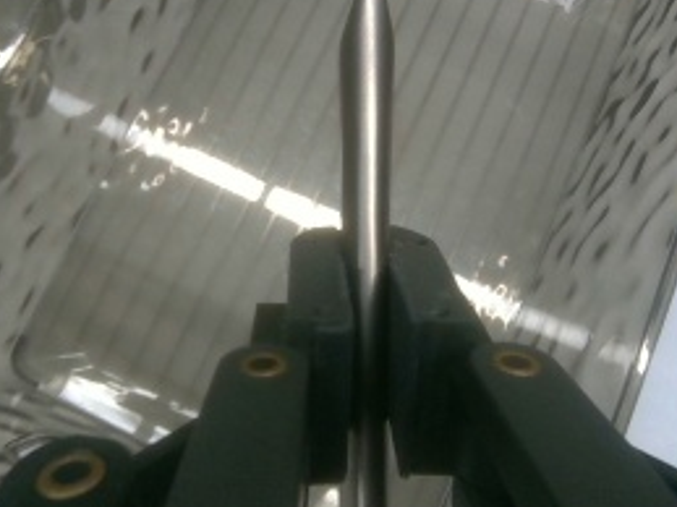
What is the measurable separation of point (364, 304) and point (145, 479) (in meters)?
0.042

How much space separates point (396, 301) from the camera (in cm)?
8.6

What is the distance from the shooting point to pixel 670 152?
14.6cm

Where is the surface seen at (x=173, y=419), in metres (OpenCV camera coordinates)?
(-0.055, 0.055, 0.187)

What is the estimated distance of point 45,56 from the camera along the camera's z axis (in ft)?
0.428

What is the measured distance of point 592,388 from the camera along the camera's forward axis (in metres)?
0.140

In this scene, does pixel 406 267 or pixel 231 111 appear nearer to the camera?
pixel 406 267

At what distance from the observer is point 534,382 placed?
6.8cm

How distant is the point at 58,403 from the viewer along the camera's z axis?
184mm

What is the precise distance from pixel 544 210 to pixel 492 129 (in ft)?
0.113

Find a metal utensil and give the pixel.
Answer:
(364, 103)

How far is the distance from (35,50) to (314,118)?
9.8 cm

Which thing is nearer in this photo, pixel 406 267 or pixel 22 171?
pixel 406 267

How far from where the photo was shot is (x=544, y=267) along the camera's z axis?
196mm

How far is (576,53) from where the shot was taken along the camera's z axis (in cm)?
21.3

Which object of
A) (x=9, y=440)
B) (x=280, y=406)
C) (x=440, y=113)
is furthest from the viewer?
(x=440, y=113)

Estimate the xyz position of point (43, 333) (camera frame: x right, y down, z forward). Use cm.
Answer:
(-9.9, 2.7, 18.6)

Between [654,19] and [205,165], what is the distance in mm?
161
